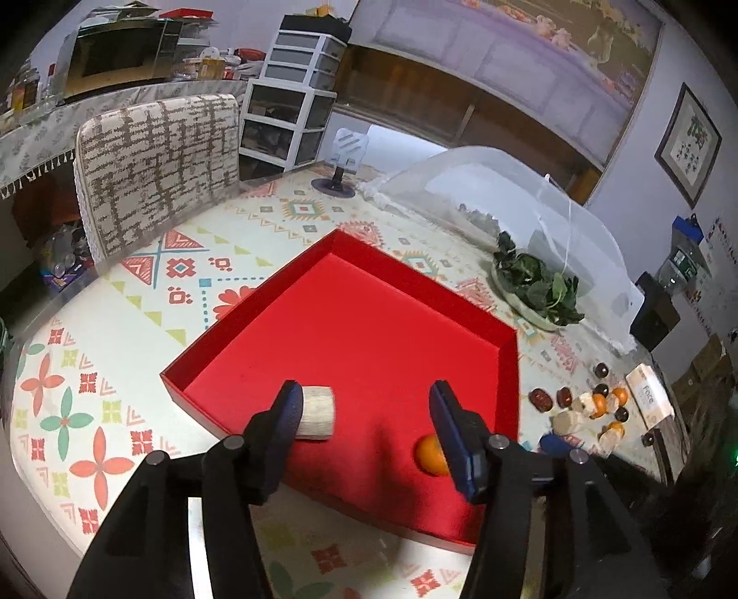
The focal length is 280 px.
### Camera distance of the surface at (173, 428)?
~5.5 inches

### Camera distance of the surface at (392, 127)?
~50.9 inches

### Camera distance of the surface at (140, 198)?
~13.7 inches

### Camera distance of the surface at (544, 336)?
~15.1 inches

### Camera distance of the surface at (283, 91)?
~40.6 inches

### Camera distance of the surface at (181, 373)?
~5.8 inches

